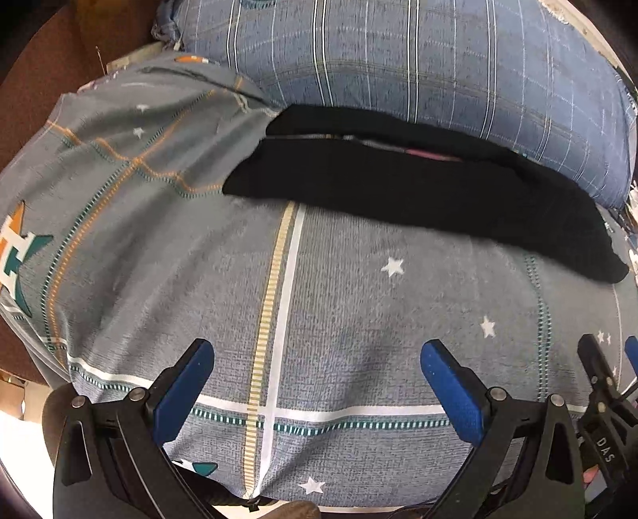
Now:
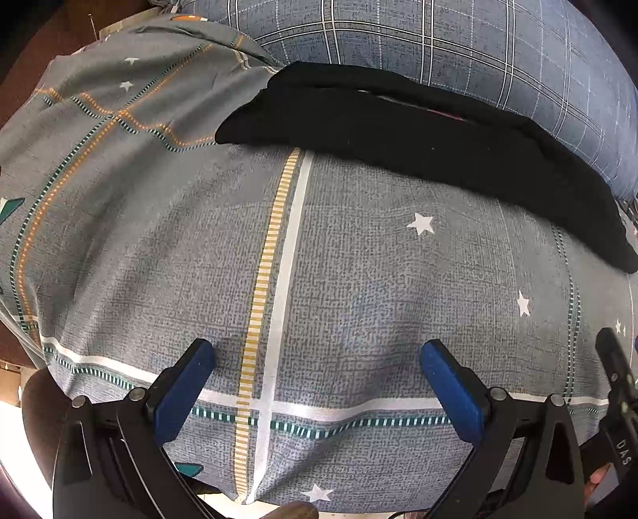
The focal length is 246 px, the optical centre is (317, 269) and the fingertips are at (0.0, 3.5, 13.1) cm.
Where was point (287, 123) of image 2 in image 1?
[283, 179]
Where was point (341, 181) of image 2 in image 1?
[328, 230]
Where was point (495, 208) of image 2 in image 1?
[465, 245]
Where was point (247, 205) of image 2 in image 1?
[252, 253]
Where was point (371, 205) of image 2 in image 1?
[352, 251]
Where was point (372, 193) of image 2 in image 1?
[354, 240]
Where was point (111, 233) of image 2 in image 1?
[134, 271]
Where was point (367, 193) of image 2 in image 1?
[350, 240]
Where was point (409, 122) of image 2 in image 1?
[390, 170]
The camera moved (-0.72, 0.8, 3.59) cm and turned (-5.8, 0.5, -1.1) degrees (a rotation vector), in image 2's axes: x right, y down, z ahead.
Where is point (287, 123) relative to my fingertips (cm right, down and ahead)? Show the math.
Same point in image 1: (283, 179)
Lens distortion: too large to triangulate
Depth ≈ 16.0 cm
Right of the camera ≈ -2.3 cm
Down from the camera ≈ -10.8 cm
Offset = (right, down, depth) - fingertips = (-2.3, -10.8, 16.0) - (0.0, 3.5, 13.1) = (-2.3, -14.3, 2.9) cm
Would the fingertips close on that exact spot? no
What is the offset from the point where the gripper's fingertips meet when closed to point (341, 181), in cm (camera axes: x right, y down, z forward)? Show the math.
Same point in image 1: (328, 230)
Lens distortion: too large to triangulate
Depth ≈ 15.0 cm
Right of the camera ≈ 1.5 cm
Down from the camera ≈ -5.6 cm
Offset = (right, down, depth) - fingertips = (1.5, -5.6, 15.0) - (0.0, 3.5, 13.1) = (1.5, -9.1, 1.9) cm
Would the fingertips close on that exact spot? no
